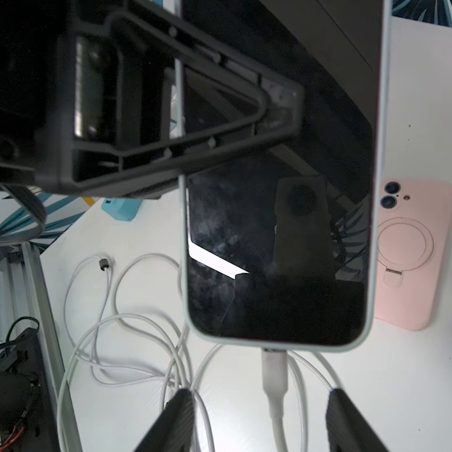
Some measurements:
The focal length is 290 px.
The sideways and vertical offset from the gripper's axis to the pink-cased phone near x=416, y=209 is 16.6 centimetres right and 2.1 centimetres down.
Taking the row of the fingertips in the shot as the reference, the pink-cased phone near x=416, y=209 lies above it.
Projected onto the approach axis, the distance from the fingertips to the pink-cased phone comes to 22.6 centimetres.
